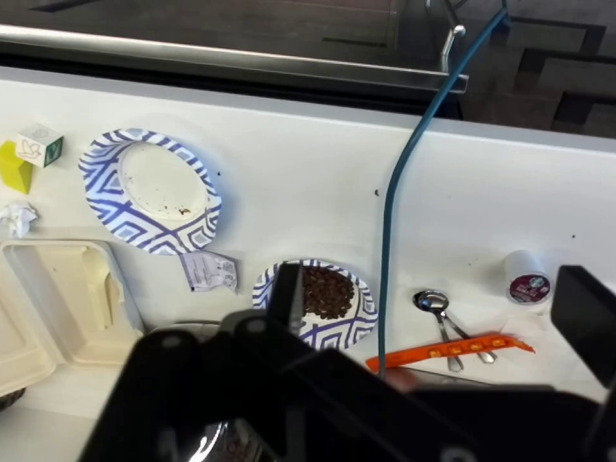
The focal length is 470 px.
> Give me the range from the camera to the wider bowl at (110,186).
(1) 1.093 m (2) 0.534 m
2
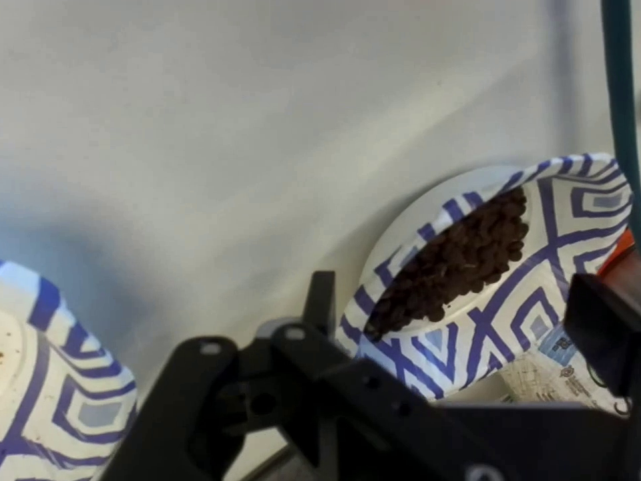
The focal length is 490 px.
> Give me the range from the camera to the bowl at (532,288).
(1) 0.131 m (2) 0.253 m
2
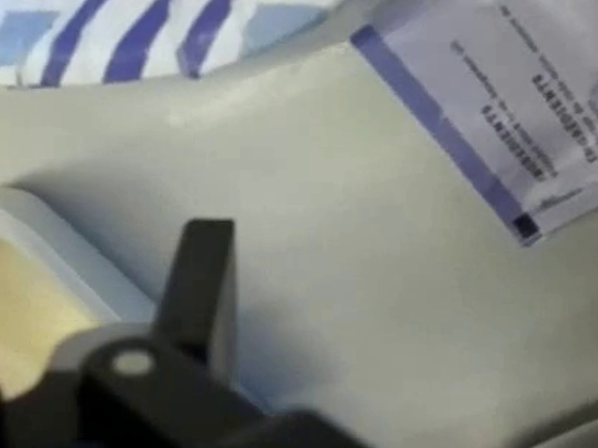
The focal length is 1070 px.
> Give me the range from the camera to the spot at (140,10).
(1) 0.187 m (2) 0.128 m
1
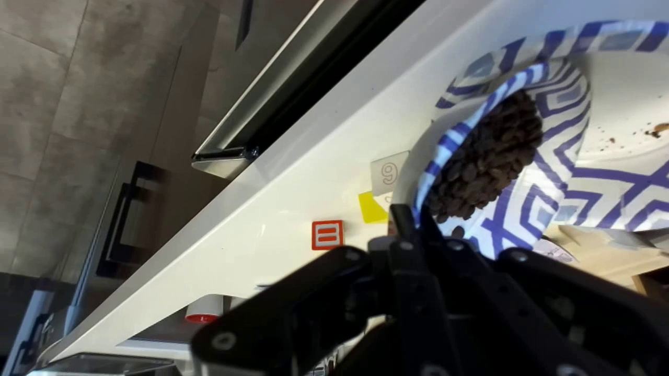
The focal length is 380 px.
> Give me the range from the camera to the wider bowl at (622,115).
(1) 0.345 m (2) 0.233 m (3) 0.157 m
2
